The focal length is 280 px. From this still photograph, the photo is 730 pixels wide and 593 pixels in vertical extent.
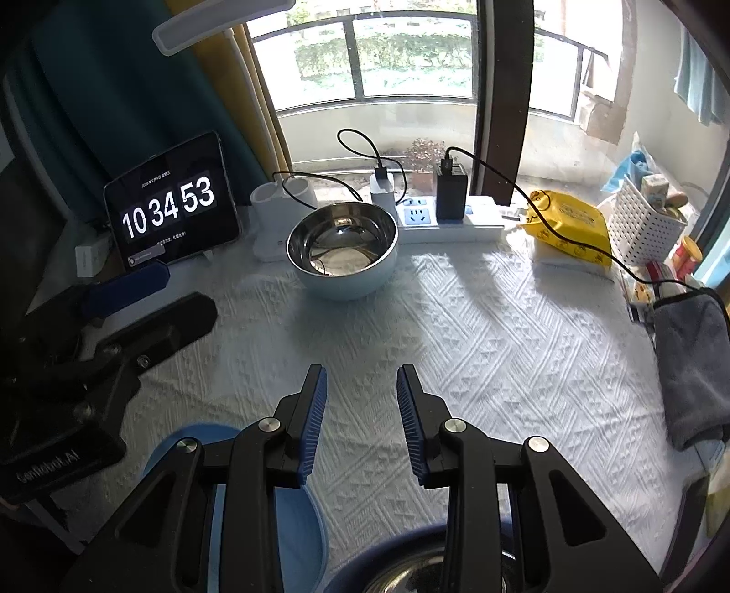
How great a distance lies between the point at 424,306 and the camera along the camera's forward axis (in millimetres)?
303

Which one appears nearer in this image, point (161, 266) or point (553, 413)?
point (161, 266)

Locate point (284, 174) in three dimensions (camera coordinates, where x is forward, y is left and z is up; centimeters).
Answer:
(36.2, 11.0, 17.5)

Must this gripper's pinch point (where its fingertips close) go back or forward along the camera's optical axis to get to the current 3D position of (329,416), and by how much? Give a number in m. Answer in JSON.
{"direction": "forward", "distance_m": 0.117}

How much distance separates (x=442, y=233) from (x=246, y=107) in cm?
31.3

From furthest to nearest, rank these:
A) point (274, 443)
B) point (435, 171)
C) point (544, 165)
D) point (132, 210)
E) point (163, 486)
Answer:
point (544, 165) → point (132, 210) → point (435, 171) → point (274, 443) → point (163, 486)

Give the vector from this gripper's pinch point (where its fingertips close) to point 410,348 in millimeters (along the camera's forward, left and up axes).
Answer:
(147, -48, -14)

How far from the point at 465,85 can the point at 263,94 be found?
169.4 cm

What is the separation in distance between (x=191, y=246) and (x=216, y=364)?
20.9cm

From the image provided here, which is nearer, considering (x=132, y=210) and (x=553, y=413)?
(x=553, y=413)

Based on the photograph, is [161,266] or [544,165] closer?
[161,266]

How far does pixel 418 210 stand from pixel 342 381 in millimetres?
239

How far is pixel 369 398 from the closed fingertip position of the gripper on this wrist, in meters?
0.136

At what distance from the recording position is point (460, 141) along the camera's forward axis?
4.912ft

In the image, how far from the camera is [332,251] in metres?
0.320

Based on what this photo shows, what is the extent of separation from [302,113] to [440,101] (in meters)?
0.896

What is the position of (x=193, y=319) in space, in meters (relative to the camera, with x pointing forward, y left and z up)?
(0.097, 0.067, -0.008)

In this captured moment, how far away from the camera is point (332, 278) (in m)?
0.257

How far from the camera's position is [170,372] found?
11.23 inches

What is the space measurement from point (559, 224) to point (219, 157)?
1.527 feet

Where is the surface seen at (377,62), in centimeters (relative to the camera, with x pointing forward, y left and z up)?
(129.9, -10.1, 147.0)

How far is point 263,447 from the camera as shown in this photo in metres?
0.067

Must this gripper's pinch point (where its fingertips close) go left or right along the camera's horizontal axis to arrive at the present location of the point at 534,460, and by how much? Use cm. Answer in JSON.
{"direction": "right", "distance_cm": 4.6}

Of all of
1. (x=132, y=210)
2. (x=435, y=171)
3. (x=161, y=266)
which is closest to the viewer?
(x=161, y=266)

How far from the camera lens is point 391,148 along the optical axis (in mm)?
1634

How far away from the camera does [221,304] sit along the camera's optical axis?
0.338m

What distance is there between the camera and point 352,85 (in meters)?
1.430
